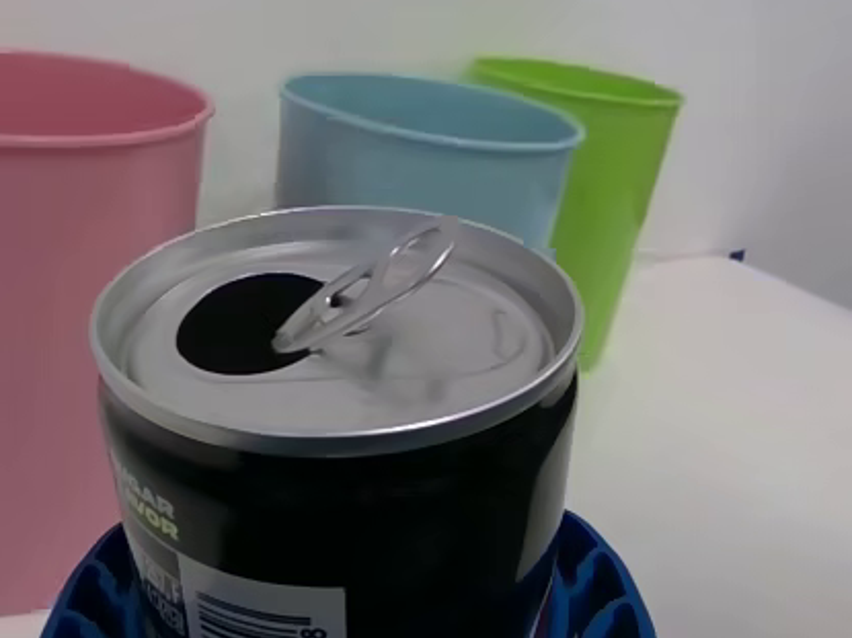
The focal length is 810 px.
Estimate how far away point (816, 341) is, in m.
0.777
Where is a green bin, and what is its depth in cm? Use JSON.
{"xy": [610, 187], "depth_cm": 57.6}
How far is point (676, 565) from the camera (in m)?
0.450
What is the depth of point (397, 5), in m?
0.609
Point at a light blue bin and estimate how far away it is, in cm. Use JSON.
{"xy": [497, 158], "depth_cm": 37.6}
